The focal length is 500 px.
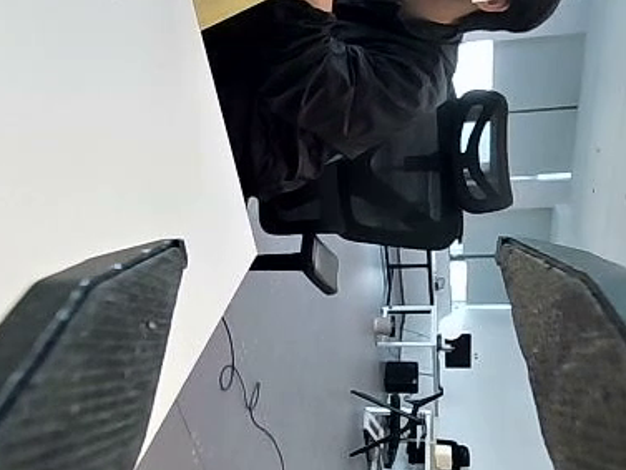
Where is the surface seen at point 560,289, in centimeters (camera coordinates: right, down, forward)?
(3.7, 0.8, 7.3)

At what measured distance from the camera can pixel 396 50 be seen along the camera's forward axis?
0.86 metres

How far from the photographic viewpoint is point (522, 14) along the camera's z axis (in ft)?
2.66

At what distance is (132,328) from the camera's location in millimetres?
80

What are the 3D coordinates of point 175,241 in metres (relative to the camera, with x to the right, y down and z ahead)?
(-0.027, 0.001, 0.100)

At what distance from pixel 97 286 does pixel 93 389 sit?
1.4 cm

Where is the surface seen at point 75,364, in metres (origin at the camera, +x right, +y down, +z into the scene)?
(-0.030, 0.016, 0.064)

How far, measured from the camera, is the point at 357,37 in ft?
2.82

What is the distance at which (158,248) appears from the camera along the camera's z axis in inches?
3.65

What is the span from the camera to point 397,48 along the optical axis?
0.86 m

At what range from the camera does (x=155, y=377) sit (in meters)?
0.09

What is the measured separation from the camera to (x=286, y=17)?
77.0 cm

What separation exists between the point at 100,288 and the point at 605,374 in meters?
0.07

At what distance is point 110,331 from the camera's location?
0.07 meters
